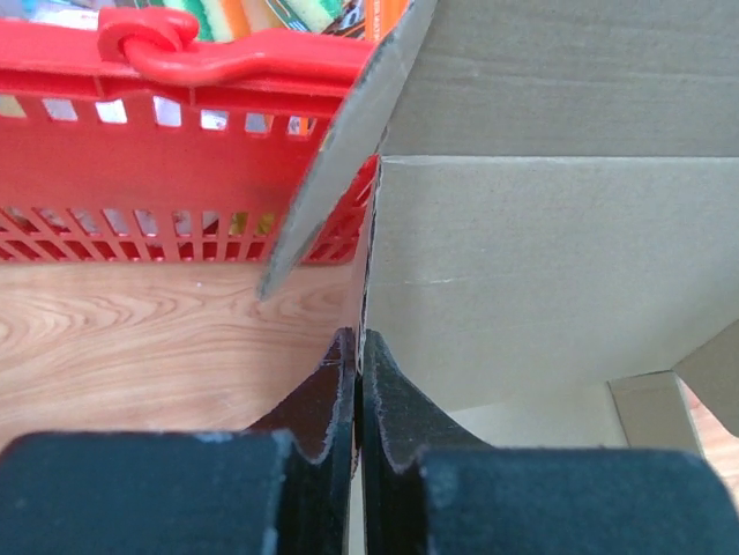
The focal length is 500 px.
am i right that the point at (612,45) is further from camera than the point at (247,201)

No.

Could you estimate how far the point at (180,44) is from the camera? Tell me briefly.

12.8 centimeters, roughly.

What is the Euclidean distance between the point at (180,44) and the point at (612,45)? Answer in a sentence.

That's roughly 10.8 centimeters.

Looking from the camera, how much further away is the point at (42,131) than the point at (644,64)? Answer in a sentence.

The point at (42,131) is farther by 4.5 centimeters.

